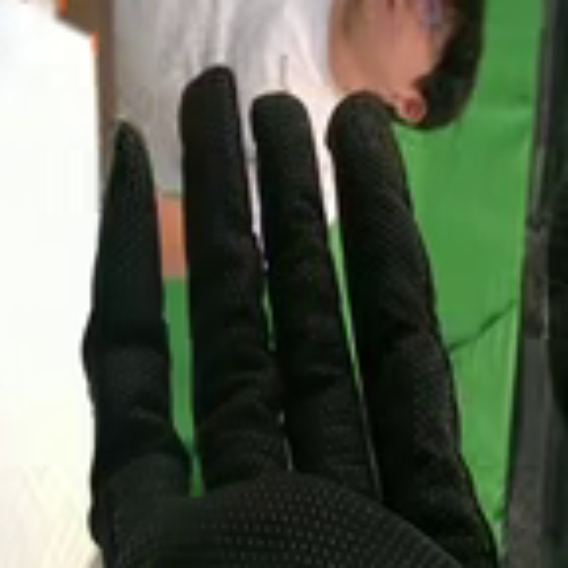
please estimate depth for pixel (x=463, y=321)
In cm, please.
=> 141.3 centimeters
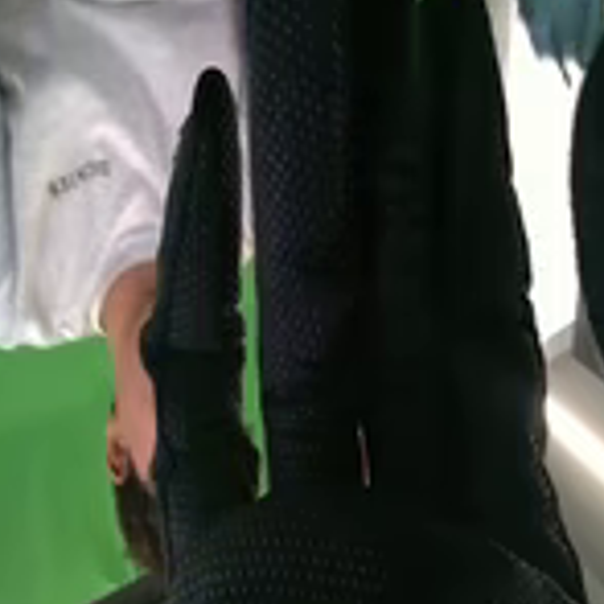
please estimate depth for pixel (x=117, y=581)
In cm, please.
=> 138.2 centimeters
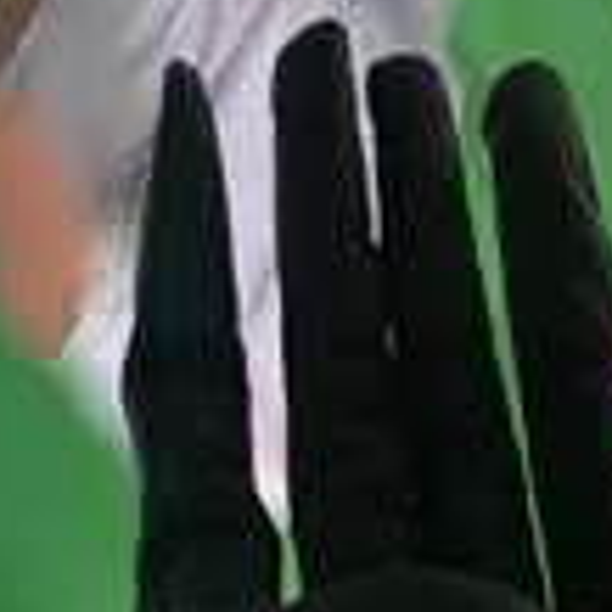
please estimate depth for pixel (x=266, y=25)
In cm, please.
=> 76.1 centimeters
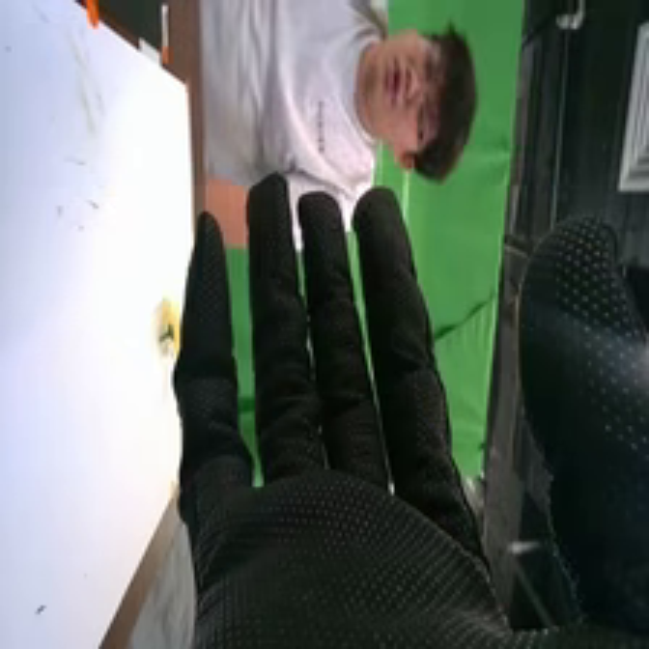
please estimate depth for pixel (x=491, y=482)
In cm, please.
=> 274.7 centimeters
